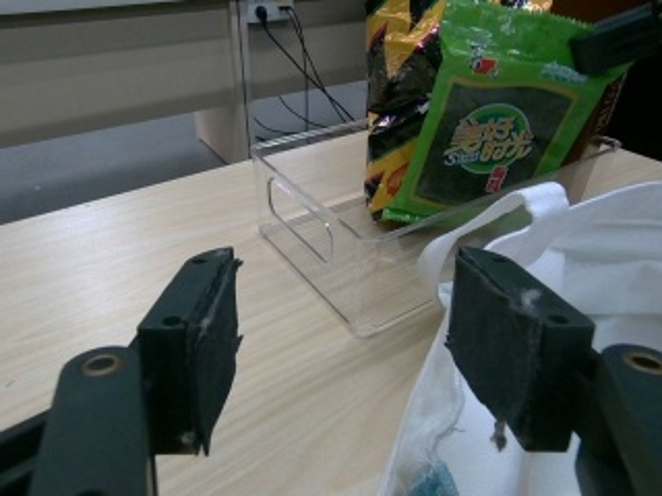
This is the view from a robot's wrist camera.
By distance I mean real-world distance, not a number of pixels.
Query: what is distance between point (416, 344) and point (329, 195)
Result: Looks like 0.184 meters.
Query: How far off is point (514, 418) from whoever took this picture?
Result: I'd estimate 0.079 meters.
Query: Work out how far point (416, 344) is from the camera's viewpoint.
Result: I'd estimate 0.295 meters.
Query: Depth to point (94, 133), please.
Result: The depth is 2.200 meters.
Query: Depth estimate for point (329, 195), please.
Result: Around 0.429 meters.
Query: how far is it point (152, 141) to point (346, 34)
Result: Around 1.072 meters.
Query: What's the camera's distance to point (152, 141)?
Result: That's 2.157 meters.
